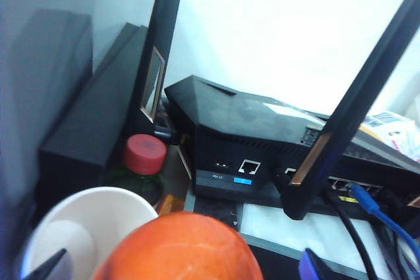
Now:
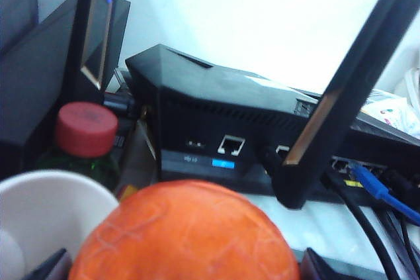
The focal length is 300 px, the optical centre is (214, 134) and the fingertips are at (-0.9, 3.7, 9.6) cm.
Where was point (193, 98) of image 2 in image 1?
[221, 133]
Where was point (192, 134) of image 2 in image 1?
[219, 158]
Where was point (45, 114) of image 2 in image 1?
[115, 142]
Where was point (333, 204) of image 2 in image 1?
[330, 217]
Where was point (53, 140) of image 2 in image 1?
[122, 161]
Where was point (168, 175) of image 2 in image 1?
[200, 188]
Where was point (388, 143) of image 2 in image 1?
[383, 168]
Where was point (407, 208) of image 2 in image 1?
[392, 223]
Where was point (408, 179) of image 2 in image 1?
[403, 198]
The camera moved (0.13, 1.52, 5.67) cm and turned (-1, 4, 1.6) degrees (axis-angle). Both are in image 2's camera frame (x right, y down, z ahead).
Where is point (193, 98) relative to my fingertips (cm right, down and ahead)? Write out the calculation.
Match in image 1: (221, 133)
Lens distortion: small
Corrected for the turn = (221, 133) rotated by (1, -4, -1.6) degrees = (200, 128)
Shift in y = 128 - 98 = 30 px
Pixels from centre = 128 - 134 = -6 px
Depth = (focal length · move down - pixels from centre · move ahead) / shift = (300 · 1.52 - (-6) · 5.67) / 30 = (456 - (-34.02)) / 30 = 490.02 / 30 = 16.3 cm
Right of the camera = (x - centre x) · depth / focal length = (193 - 214) · 16.3 / 300 = -1.1 cm
Down from the camera = (y - centre y) · depth / focal length = (98 - 134) · 16.3 / 300 = -2.0 cm
Offset = (right, down, depth) - fingertips = (-1.1, -2.0, 16.3) - (-0.9, 3.7, 9.6) = (-0.2, -5.7, 6.7) cm
Between the fingers? no
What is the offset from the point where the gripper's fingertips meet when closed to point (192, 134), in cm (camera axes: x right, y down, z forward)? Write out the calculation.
Match in image 1: (219, 158)
Lens distortion: small
Corrected for the turn = (219, 158) rotated by (1, -4, -1.6) degrees = (199, 153)
Shift in y = 153 - 134 = 19 px
Pixels from centre = 153 - 134 = 19 px
Depth = (focal length · move down - pixels from centre · move ahead) / shift = (300 · 1.52 - 19 · 5.67) / 19 = (456 - 107.73) / 19 = 348.27 / 19 = 18.3 cm
Right of the camera = (x - centre x) · depth / focal length = (192 - 214) · 18.3 / 300 = -1.3 cm
Down from the camera = (y - centre y) · depth / focal length = (134 - 134) · 18.3 / 300 = 0.0 cm
Offset = (right, down, depth) - fingertips = (-1.3, 0.0, 18.3) - (-0.9, 3.7, 9.6) = (-0.4, -3.7, 8.7) cm
Between the fingers? no
